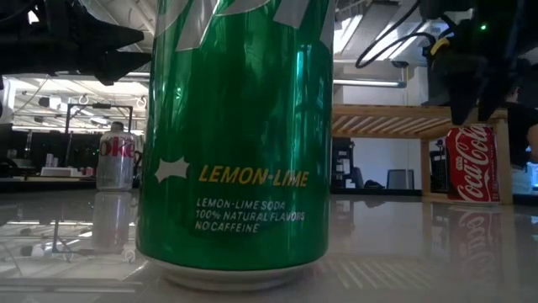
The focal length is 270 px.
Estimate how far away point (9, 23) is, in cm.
38.2
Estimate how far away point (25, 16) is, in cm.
39.5
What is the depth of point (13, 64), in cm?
37.5
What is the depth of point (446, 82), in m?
0.40
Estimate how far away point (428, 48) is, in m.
0.43
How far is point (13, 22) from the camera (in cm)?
38.7
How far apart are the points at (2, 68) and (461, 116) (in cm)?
65.0
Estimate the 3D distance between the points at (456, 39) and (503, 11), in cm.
5.9
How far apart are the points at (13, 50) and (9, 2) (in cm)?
7.2
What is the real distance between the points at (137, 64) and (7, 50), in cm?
16.1
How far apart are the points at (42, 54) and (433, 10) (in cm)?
54.1
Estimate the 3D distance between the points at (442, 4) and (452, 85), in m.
0.11
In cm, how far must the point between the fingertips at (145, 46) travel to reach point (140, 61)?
3.9
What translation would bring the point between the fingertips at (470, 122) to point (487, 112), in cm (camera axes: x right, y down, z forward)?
3.5, -1.7, 1.1
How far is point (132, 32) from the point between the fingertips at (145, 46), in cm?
4.3
